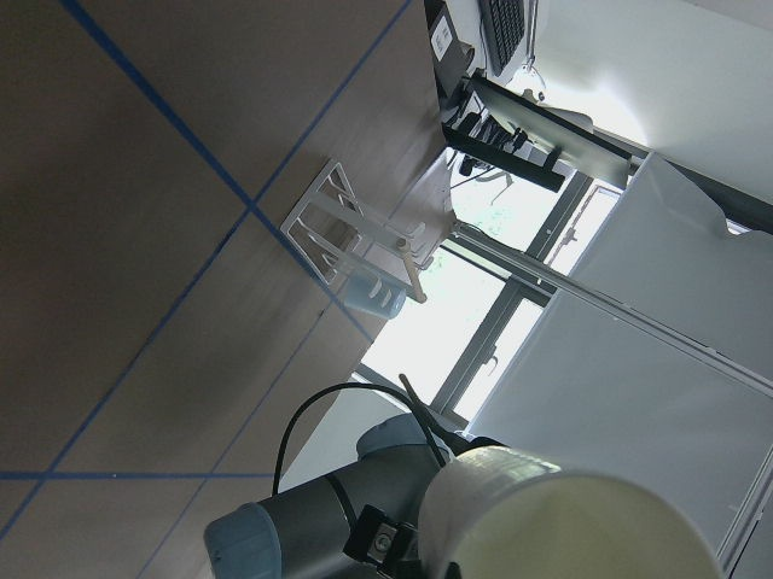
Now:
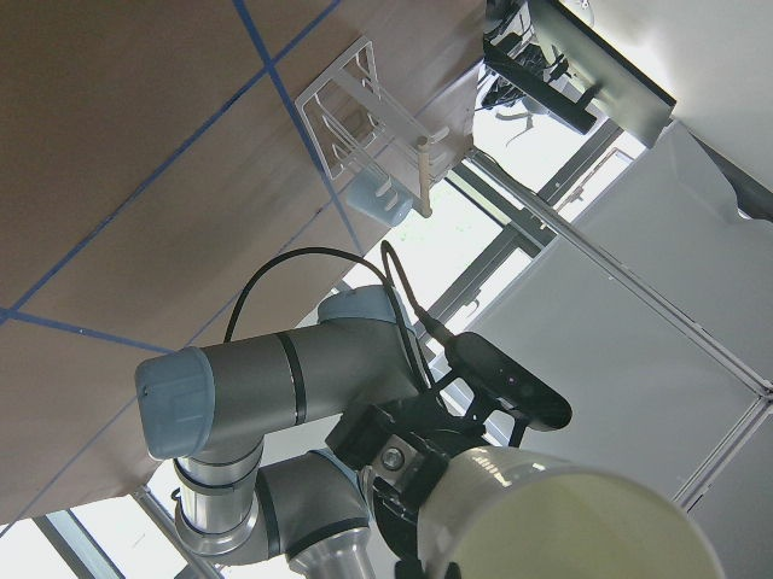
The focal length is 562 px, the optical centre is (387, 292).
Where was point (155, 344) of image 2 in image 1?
[186, 472]
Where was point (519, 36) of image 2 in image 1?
[478, 114]
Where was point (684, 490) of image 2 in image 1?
[736, 522]
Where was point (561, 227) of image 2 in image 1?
[557, 280]
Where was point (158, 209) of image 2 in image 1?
[171, 350]
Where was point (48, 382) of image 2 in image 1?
[90, 532]
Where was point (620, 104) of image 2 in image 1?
[582, 161]
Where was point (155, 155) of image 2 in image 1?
[161, 305]
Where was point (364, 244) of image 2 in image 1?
[369, 331]
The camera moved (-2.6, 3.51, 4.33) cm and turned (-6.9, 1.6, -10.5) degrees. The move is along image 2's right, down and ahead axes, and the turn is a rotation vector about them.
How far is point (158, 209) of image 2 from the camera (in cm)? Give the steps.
In image 1: (171, 350)
Lens distortion: small
With the camera's turn undone = (171, 350) rotated by (6.9, -1.6, 10.5) degrees = (152, 241)
Shift in y = 241 − 209 = 32 px
Pixels from centre = 241 − 292 = -51 px
Depth = (focal length × move down − pixels from centre × move ahead) ÷ shift = (562 × 3.51 − (-51) × 4.33) ÷ 32 = (1972.62 − (-220.83)) ÷ 32 = 2193.45 ÷ 32 = 68.5 cm
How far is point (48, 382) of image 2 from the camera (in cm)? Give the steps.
In image 1: (90, 532)
Lens distortion: small
With the camera's turn undone = (90, 532) rotated by (6.9, -1.6, 10.5) degrees = (49, 402)
Shift in y = 402 − 382 = 20 px
Pixels from centre = 402 − 292 = 110 px
Depth = (focal length × move down − pixels from centre × move ahead) ÷ shift = (562 × 3.51 − 110 × 4.33) ÷ 20 = (1972.62 − 476.3) ÷ 20 = 1496.32 ÷ 20 = 74.8 cm
